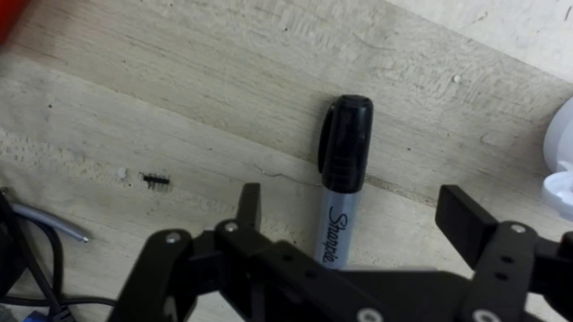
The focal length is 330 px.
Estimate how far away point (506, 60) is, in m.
0.17
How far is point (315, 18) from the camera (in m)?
0.16
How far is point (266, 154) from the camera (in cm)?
19.4
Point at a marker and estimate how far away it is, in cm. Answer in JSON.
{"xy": [347, 125], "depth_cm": 16.3}
